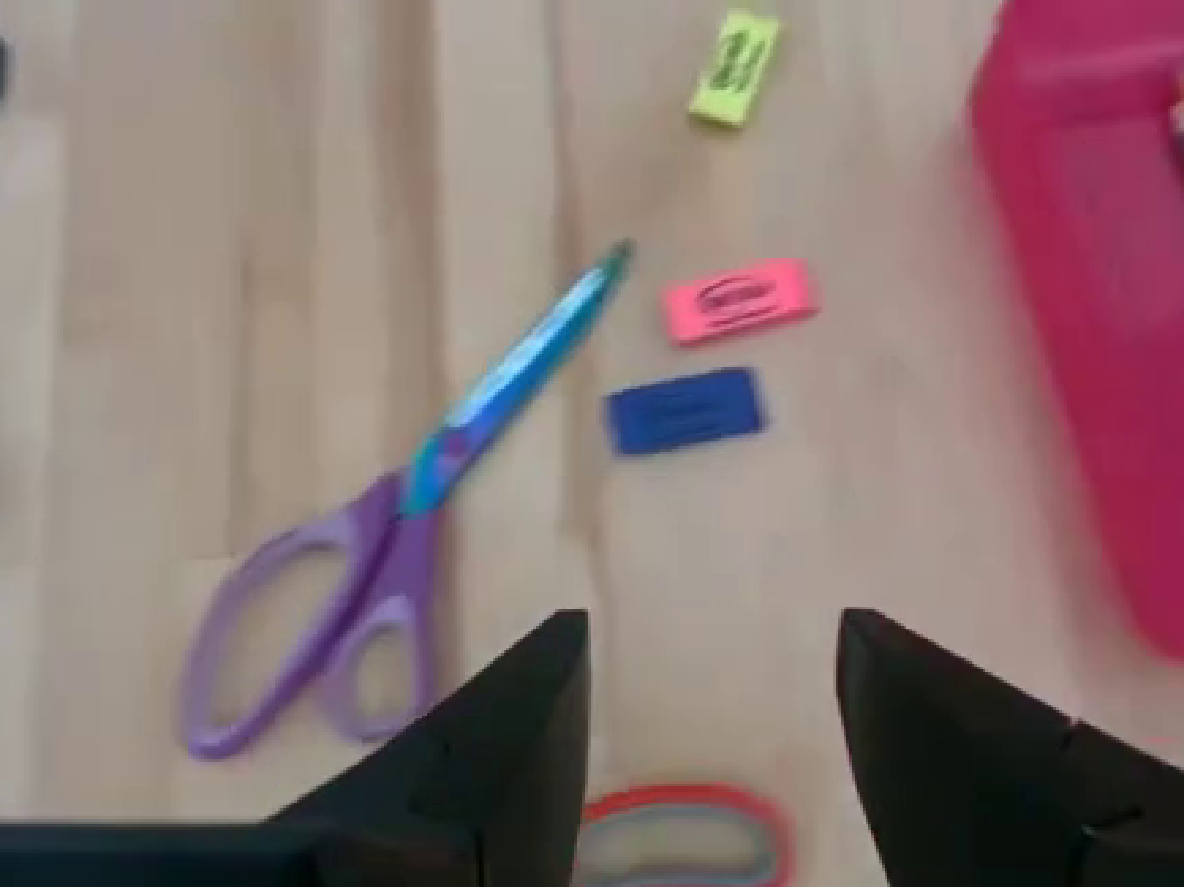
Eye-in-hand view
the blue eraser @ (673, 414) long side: 4.8cm
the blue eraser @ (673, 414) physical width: 2.2cm
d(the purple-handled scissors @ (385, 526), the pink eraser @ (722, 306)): 13.2cm
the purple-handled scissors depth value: 28.2cm
